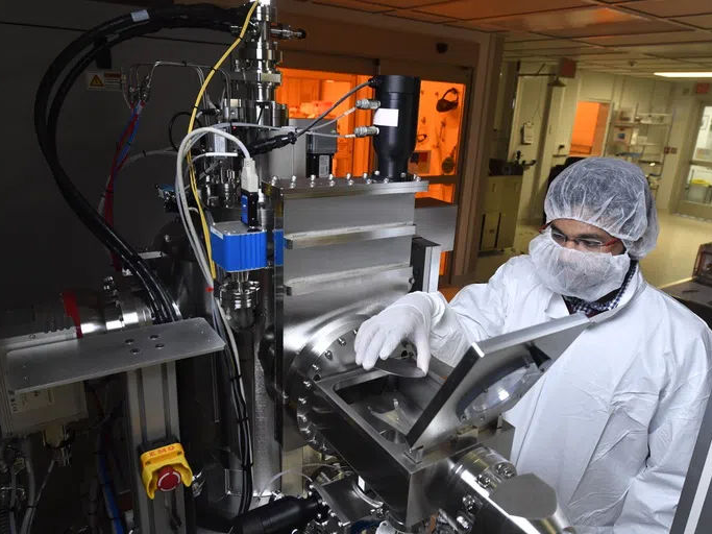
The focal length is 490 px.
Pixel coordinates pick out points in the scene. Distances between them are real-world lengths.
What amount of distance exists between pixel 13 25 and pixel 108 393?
0.98m

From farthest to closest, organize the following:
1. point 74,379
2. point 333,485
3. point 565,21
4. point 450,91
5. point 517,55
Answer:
point 517,55 > point 450,91 > point 565,21 > point 333,485 > point 74,379

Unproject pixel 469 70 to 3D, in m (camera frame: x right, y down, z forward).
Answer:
(0.92, -1.58, 3.95)

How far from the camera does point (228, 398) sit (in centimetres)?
100

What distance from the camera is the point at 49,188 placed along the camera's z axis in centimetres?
140

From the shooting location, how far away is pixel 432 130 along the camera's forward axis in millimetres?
4289

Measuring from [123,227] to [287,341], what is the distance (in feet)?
3.01

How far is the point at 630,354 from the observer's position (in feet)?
3.31

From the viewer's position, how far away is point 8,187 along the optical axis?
1.35 meters

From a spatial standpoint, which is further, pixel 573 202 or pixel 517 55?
pixel 517 55

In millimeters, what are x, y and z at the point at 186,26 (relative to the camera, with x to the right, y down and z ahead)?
(-341, -483, 1004)

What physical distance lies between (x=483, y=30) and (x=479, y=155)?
3.23 ft

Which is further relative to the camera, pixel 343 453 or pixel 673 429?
pixel 673 429

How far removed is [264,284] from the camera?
90 cm

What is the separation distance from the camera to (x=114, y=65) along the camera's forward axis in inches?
56.6

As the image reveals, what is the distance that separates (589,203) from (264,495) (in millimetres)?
919

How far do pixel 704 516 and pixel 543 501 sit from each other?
0.16m

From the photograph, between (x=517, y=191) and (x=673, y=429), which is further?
(x=517, y=191)

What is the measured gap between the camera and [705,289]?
97.5 inches

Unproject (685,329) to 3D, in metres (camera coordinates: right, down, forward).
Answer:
(0.68, 0.13, 0.99)

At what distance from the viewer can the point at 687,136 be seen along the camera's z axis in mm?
7849

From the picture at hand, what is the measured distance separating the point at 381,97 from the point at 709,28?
325 cm

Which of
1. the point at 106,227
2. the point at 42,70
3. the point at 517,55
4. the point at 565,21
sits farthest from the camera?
the point at 517,55
